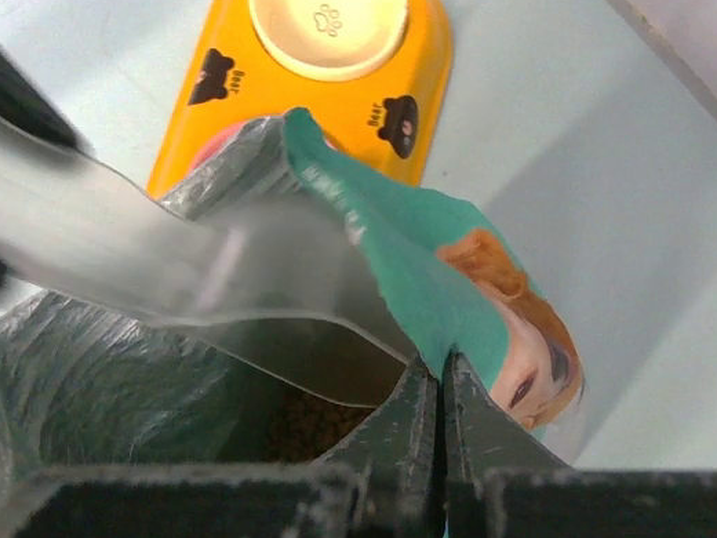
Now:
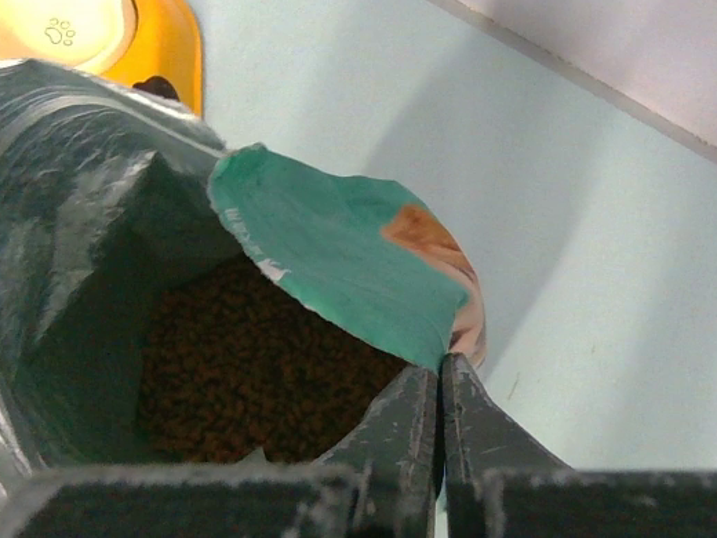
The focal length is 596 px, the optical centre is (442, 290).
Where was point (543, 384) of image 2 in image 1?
hidden
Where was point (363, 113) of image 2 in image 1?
[582, 183]
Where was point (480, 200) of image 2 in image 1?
[669, 309]
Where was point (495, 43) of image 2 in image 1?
out of view
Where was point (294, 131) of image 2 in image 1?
[512, 181]
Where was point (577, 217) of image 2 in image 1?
out of view
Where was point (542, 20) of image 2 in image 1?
out of view
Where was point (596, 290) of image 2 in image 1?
out of view
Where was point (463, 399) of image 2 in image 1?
on the gripper
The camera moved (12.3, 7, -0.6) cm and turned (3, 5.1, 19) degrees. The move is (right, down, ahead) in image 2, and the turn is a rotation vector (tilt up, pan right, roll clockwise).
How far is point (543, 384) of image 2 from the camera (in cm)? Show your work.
In image 1: hidden, so can't triangulate
Estimated depth ≈ 52.8 cm
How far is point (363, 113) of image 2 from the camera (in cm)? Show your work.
In image 1: (582, 183)
Lens distortion: small
Corrected for the turn = (582, 183) rotated by (-3, -5.1, -19) degrees = (491, 186)
Disparity in x = 491 − 363 = 128 px
Pixels from centre = 491 − 442 = 49 px
Depth = (focal length × move right − pixels from centre × move ahead) ÷ disparity = (596 × 12.3 − 49 × (-0.6)) ÷ 128 = (7330.8 − (-29.4)) ÷ 128 = 7360.2 ÷ 128 = 57.5 cm
